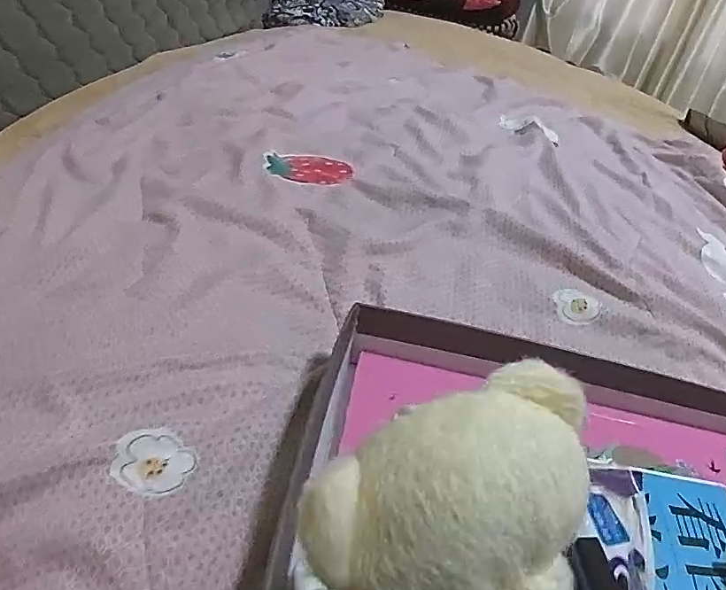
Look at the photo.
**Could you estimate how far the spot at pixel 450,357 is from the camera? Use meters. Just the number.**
0.295

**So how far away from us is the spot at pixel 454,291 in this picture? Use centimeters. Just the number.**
35.3

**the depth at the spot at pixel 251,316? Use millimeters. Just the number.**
297

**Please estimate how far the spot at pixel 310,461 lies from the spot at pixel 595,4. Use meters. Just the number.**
2.758

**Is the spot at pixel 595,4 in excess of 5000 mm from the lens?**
No.

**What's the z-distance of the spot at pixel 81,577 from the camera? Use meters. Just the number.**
0.164

